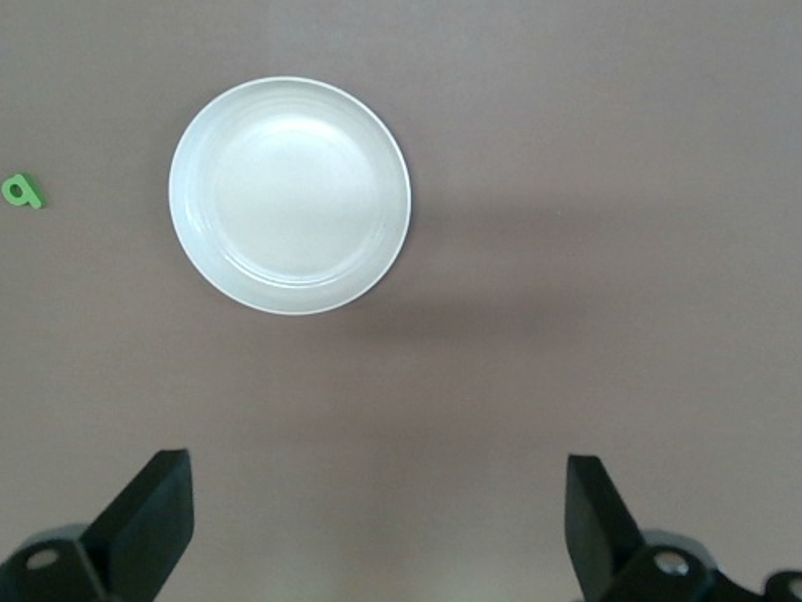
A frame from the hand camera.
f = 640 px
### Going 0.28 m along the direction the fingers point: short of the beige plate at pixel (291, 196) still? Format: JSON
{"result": true}

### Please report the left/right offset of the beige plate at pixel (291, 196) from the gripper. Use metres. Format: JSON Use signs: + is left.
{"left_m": 0.100}

